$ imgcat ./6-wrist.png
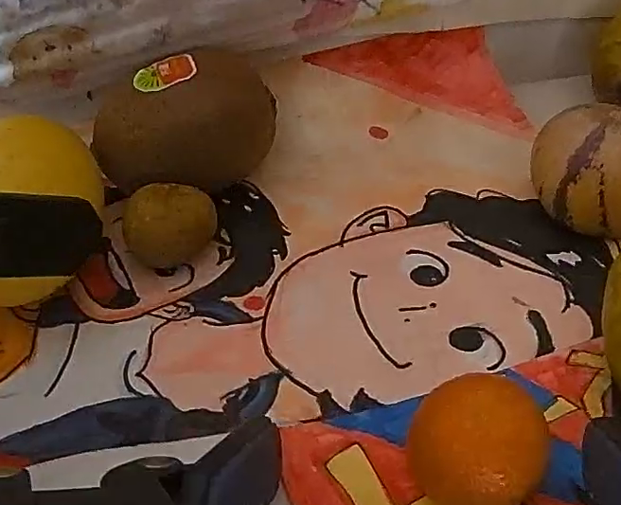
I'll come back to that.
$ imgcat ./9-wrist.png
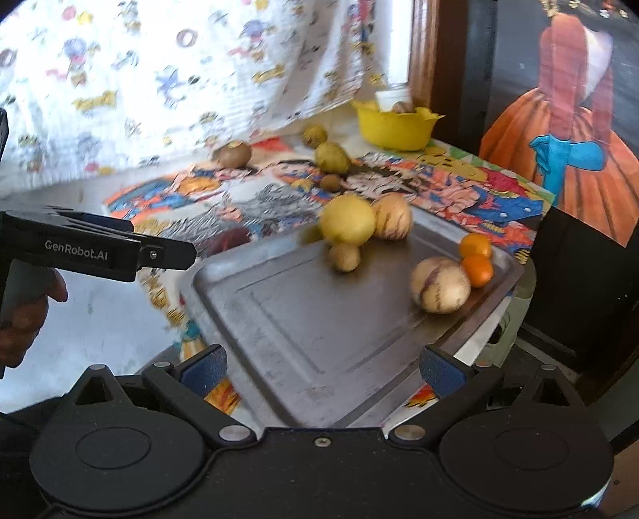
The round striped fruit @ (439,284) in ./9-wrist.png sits 0.215 m from the camera.
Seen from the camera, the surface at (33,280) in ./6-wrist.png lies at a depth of 0.193 m.
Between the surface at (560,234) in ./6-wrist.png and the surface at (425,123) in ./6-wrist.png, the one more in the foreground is the surface at (560,234) in ./6-wrist.png.
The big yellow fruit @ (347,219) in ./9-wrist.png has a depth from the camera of 0.280 m.
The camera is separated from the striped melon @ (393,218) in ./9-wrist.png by 0.304 m.
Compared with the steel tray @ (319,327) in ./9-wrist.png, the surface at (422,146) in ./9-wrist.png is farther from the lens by 0.402 m.
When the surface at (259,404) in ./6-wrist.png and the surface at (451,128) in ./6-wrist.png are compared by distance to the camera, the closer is the surface at (259,404) in ./6-wrist.png.
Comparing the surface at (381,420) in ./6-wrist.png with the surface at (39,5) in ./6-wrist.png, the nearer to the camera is the surface at (381,420) in ./6-wrist.png.
